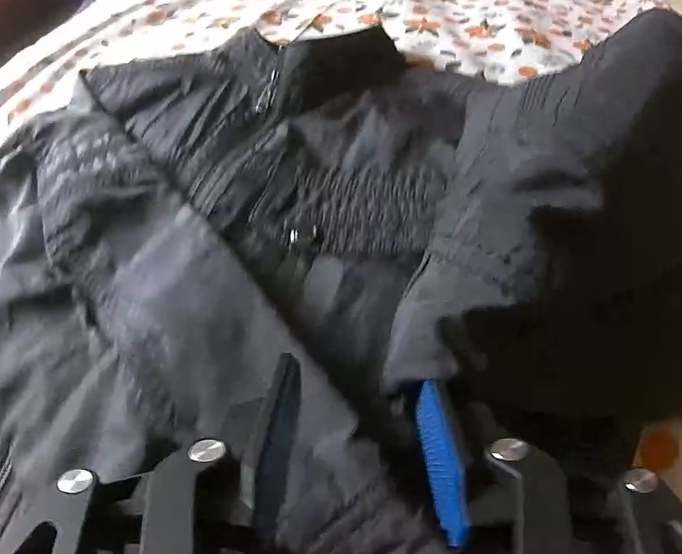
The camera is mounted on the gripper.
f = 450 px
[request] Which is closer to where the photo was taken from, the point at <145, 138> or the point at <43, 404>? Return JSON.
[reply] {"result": "point at <43, 404>"}
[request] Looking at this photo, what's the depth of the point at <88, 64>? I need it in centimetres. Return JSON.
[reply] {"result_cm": 48.9}
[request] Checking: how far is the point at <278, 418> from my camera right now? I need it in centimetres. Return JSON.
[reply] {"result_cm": 9.3}
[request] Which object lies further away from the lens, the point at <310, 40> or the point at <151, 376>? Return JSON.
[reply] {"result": "point at <310, 40>"}
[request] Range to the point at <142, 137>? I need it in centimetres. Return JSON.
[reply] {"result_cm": 33.8}
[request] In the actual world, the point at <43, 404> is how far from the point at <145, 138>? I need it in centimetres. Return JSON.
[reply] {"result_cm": 23.9}
